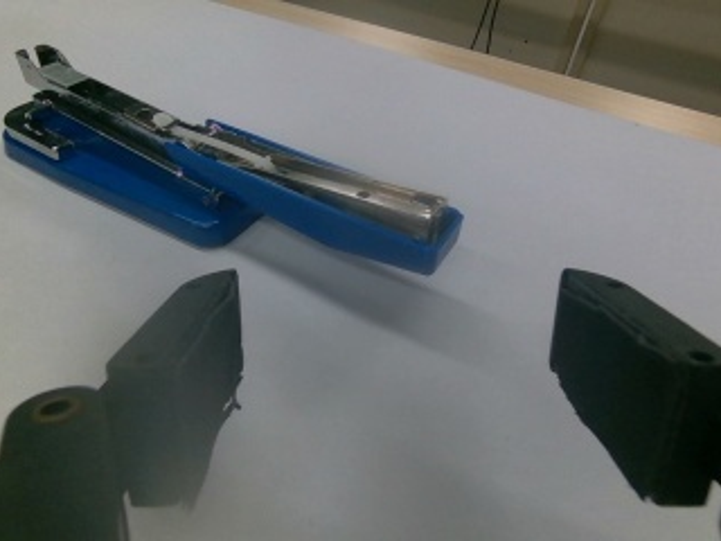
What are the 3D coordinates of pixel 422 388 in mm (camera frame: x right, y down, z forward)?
(19, 37, 152)

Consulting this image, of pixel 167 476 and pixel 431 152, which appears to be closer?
pixel 167 476

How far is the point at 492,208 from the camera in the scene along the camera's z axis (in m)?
0.222

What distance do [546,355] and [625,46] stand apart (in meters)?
1.329

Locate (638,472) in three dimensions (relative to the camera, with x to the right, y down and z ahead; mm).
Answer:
(41, 30, 73)

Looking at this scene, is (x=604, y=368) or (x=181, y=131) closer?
(x=604, y=368)

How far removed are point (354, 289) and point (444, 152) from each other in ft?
0.363

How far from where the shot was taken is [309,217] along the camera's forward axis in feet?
0.546

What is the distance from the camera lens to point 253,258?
188 millimetres

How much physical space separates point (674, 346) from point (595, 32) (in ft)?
4.599

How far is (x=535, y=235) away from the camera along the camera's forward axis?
210 millimetres

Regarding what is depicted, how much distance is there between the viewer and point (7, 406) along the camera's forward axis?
13.8cm

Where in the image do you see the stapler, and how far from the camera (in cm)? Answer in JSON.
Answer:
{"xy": [217, 170], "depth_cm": 18.0}

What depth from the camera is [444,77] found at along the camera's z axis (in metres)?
0.322

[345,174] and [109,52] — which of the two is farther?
[109,52]

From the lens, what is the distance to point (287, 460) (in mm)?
133

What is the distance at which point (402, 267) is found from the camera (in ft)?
0.517

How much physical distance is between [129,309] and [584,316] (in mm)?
144
